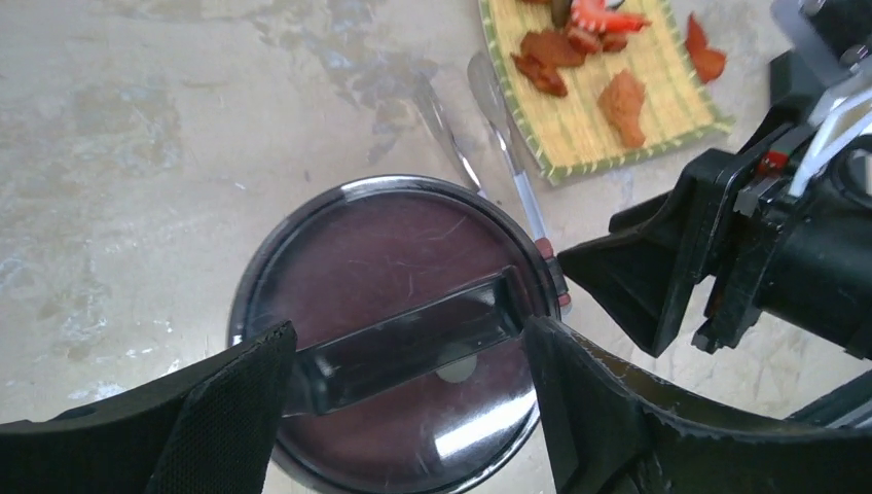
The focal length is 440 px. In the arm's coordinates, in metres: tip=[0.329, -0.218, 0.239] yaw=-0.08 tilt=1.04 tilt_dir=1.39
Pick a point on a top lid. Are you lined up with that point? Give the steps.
Top lid: pixel (401, 272)
Spot straight below the gripper: (413, 324)
Gap right in the image ≈ -0.003 m
Gap up in the image ≈ 0.023 m
Image right, in the arm's axes = (cos(yaw), sin(yaw)) = (cos(-0.08), sin(-0.08)) = (0.997, -0.080)
Image up, in the arm's axes = (-sin(yaw), cos(yaw)) = (0.080, 0.997)
Move = gap right × image right + gap up × image up = -0.003 × (0.997, -0.080) + 0.023 × (0.080, 0.997) = (-0.001, 0.023) m
New position = tip + move = (0.329, -0.218) + (-0.001, 0.023) = (0.328, -0.195) m
Length of the move = √((-0.001)² + 0.023²) = 0.023 m
Lined up (within 0.02 m)? 0.023 ≥ 0.02, so no
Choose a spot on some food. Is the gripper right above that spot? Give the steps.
Food: pixel (622, 98)
Spot straight below the gripper: (413, 324)
Gap right in the image ≈ 0.208 m
Gap up in the image ≈ 0.209 m
Image right, in the arm's axes = (cos(yaw), sin(yaw)) = (cos(-0.08), sin(-0.08)) = (0.997, -0.080)
Image up, in the arm's axes = (-sin(yaw), cos(yaw)) = (0.080, 0.997)
Move = gap right × image right + gap up × image up = 0.208 × (0.997, -0.080) + 0.209 × (0.080, 0.997) = (0.224, 0.192) m
New position = tip + move = (0.329, -0.218) + (0.224, 0.192) = (0.553, -0.026) m
Length of the move = √(0.224² + 0.192²) = 0.295 m
Lined up (within 0.02 m)? 0.295 ≥ 0.02, so no
